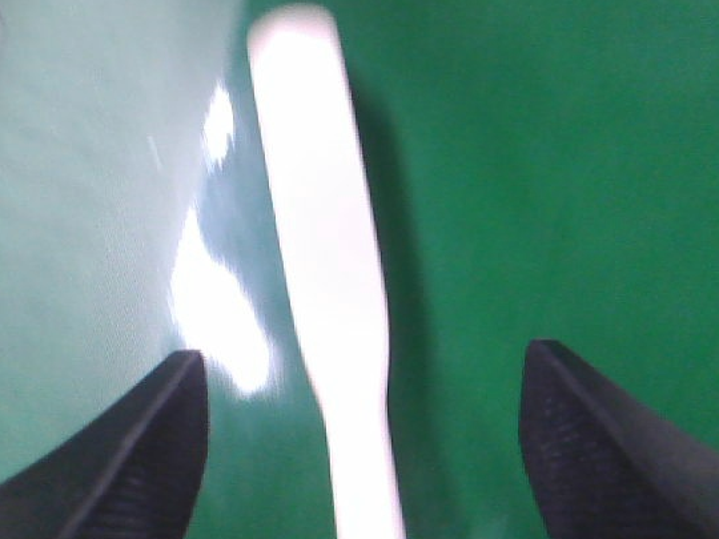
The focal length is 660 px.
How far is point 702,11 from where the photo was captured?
1.033 ft

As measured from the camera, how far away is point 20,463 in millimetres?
312

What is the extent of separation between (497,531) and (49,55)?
0.318 m

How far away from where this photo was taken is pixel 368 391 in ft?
0.810

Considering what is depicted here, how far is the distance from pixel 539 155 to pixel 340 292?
0.420 feet

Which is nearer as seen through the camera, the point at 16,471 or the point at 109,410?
the point at 109,410

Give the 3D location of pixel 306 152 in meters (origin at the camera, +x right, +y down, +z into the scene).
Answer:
(-0.021, -0.047, 0.260)

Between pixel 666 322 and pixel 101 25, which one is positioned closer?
pixel 666 322

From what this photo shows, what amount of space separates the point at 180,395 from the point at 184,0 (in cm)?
28.6

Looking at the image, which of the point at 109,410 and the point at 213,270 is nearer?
the point at 109,410

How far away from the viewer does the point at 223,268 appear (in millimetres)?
316

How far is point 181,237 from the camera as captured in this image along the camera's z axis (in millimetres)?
319

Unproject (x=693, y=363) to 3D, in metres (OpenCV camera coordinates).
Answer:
(0.150, 0.042, 0.298)

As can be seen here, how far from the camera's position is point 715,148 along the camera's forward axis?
307mm

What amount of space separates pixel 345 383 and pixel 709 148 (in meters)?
0.207

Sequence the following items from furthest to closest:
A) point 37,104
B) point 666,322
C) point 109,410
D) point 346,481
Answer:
point 37,104
point 666,322
point 346,481
point 109,410

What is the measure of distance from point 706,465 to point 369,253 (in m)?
0.183

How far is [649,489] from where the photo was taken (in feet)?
0.242

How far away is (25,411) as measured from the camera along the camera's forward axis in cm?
31.4

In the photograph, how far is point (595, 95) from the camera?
1.029ft

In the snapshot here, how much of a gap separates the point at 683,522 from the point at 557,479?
38mm

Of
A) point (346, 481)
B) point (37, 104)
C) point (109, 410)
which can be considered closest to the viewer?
point (109, 410)

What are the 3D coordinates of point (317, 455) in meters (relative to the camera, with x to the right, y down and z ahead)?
(-0.019, 0.085, 0.305)
